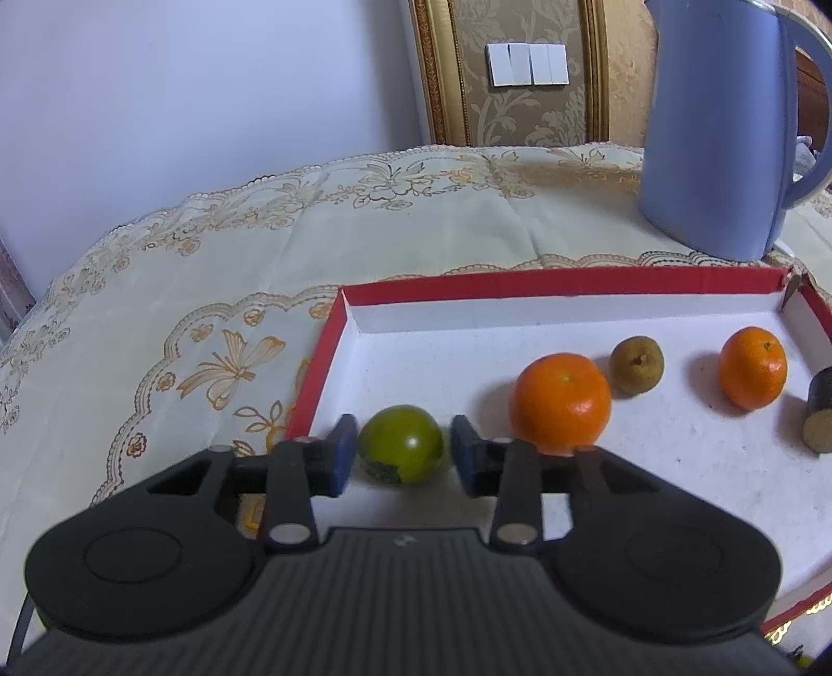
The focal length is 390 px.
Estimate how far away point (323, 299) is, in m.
0.272
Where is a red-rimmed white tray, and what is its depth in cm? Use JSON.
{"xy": [562, 284], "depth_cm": 20.4}
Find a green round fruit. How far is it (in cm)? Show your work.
Position in the image: (402, 451)
Opposite edges: (396, 406), (405, 484)
Apparent size = sqrt((405 - 396)^2 + (484 - 406)^2) = 79 px
Actual size: about 3.0 cm
Depth = focal length * actual size / apparent size = 390 * 3.0 / 79 = 14.8 cm
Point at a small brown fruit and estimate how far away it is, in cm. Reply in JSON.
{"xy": [636, 364], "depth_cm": 15.7}
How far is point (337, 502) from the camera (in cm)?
15.9
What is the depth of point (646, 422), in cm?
15.8
